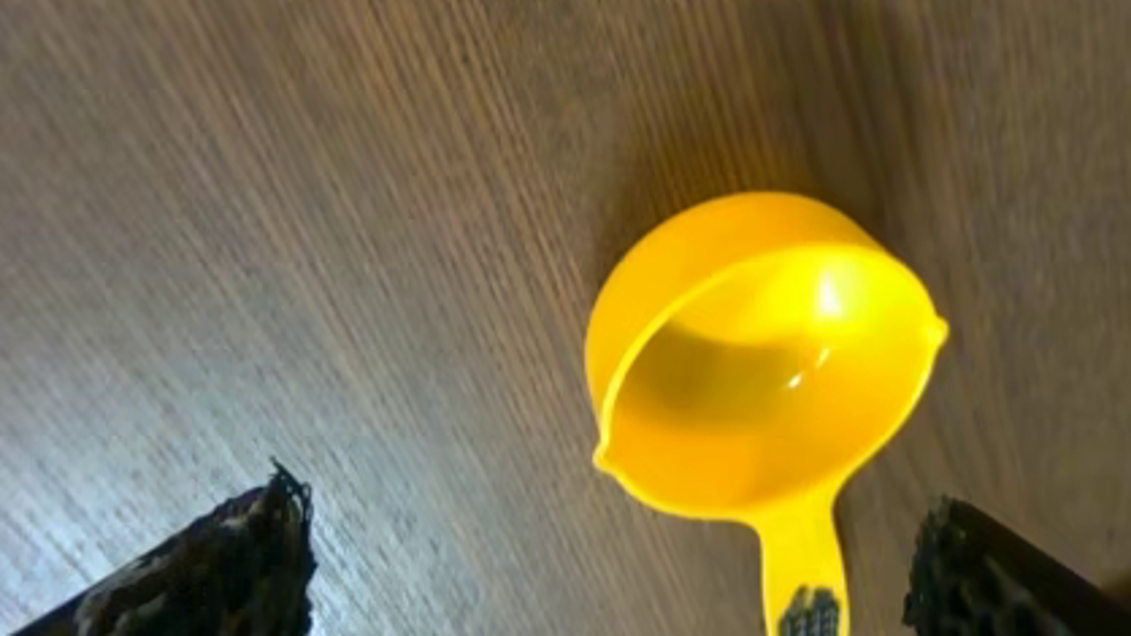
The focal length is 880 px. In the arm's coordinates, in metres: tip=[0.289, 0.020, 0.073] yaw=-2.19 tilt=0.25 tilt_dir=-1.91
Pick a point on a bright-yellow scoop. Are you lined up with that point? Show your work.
Bright-yellow scoop: pixel (767, 326)
Spot straight below the gripper: (516, 242)
Offset right in the image: about 0.052 m
Offset up in the image: about -0.022 m
Image right, in the arm's axes = (cos(yaw), sin(yaw)) = (cos(-2.19), sin(-2.19)) = (-0.580, -0.814)
Image up, in the arm's axes = (-sin(yaw), cos(yaw)) = (0.814, -0.580)
Move = offset right * image right + offset up * image up = 0.052 * (-0.580, -0.814) + (-0.022) * (0.814, -0.580) = (-0.048, -0.030) m
Target = tip + move = (0.289, 0.020) + (-0.048, -0.030) = (0.241, -0.010) m
Length of the move = sqrt((-0.048)^2 + (-0.030)^2) = 0.057 m
Lined up (within 0.02 m)? 0.057 >= 0.02, so no
